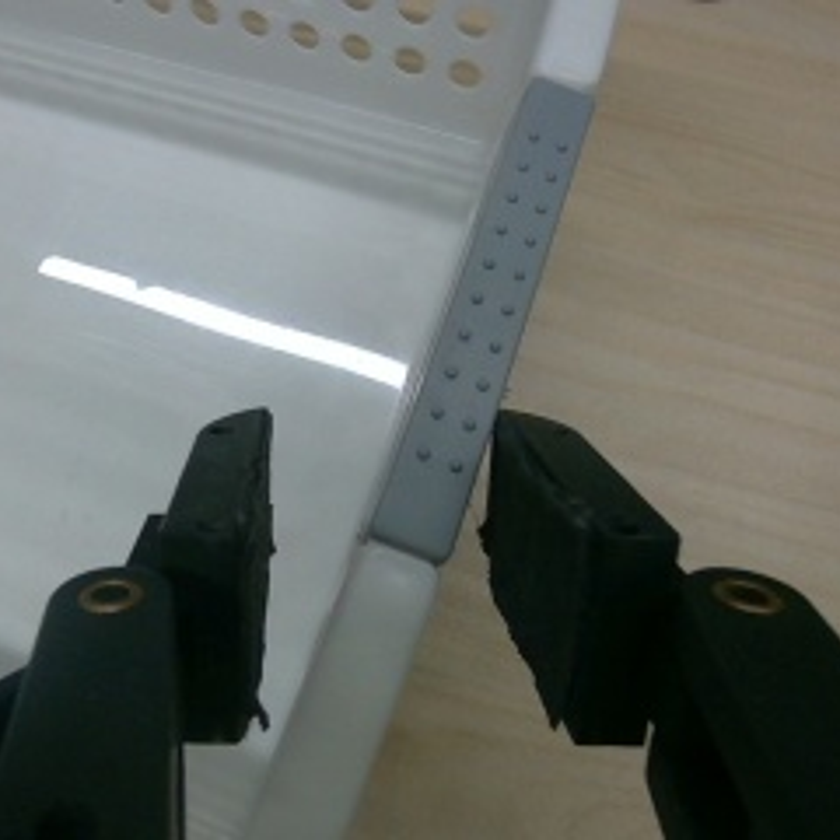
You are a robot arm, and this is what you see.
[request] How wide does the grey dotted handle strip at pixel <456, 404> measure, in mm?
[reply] ~10 mm
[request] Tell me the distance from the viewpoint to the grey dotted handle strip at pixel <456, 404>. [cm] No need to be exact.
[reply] ~10 cm
